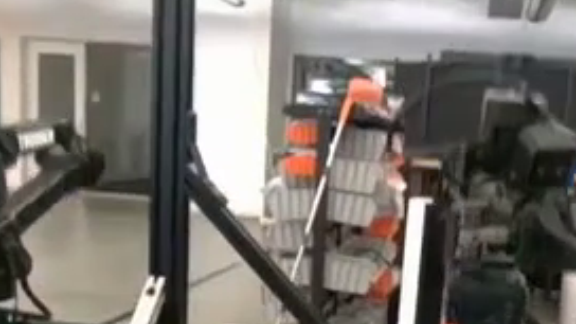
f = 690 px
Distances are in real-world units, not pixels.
distance from the spot at (x=172, y=231) to the spot at (x=246, y=151)? Round it.
They're about 4.3 meters apart.
Are the camera and the spot at (x=295, y=301) separated by more than 1 meter?
No.
closer to camera: the spot at (x=172, y=231) or the spot at (x=246, y=151)?
That's the spot at (x=172, y=231).
depth of the spot at (x=365, y=3)
Round it.
Its depth is about 4.9 meters.
Give the depth of the spot at (x=291, y=231) relative to the camera. Round it.
2.8 meters, roughly.
Measure the straight-line distance from the spot at (x=291, y=231) to the spot at (x=365, y=3). Round it.
The distance is about 2.6 meters.
Roughly how far is the spot at (x=3, y=49) from the spot at (x=295, y=301) in the actual scene? Round it.
My estimate is 4.8 meters.
Give me the depth of the spot at (x=3, y=49). Round it.
5.1 meters, roughly.
